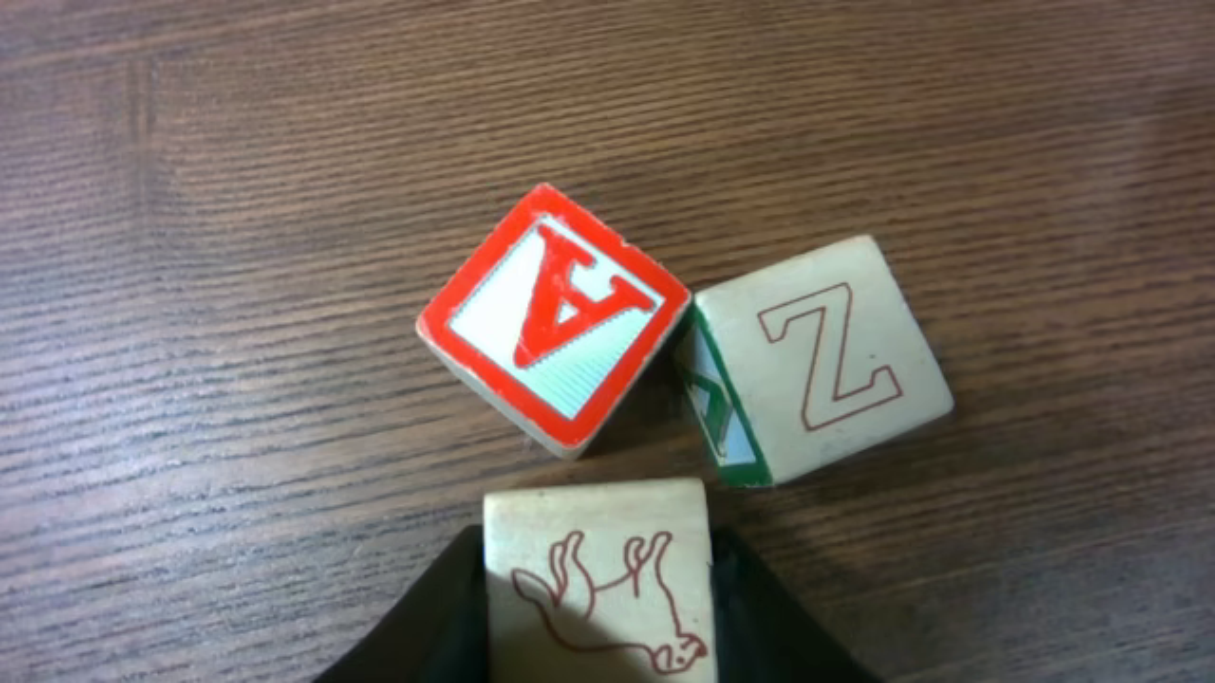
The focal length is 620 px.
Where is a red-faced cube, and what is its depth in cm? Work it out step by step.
Location: (545, 323)
Endpoints: (488, 399), (618, 236)
Span in pixels = sqrt((618 - 488)^2 + (399 - 236)^2) = 208 px
Real span ≈ 3.1 cm
Depth = focal length * real span / span in pixels = 620 * 3.1 / 208 = 9.2 cm
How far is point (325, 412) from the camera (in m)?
0.113
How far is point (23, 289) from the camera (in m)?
0.116
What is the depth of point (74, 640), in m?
0.102
